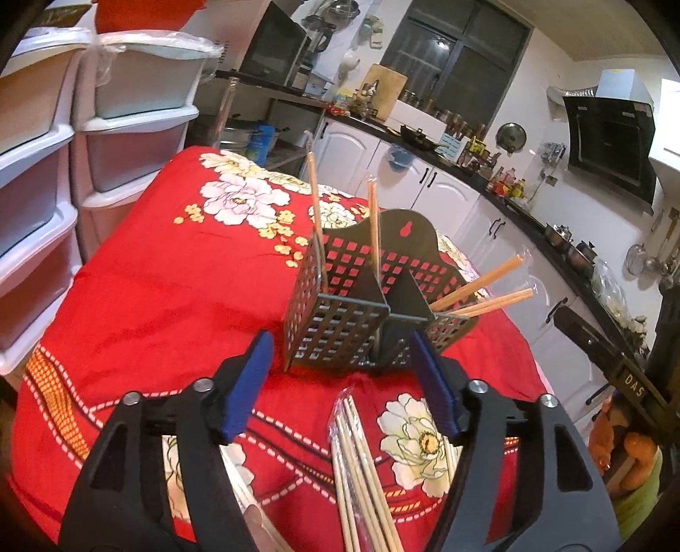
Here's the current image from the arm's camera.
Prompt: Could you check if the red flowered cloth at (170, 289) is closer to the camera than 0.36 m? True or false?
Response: True.

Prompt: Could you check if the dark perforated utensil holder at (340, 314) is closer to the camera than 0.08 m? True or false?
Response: False.

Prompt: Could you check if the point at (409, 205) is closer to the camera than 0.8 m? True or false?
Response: False.

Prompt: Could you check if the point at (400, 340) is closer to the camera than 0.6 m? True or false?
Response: True.

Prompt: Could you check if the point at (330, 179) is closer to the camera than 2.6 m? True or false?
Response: True.

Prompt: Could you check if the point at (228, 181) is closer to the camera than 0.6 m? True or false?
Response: True.

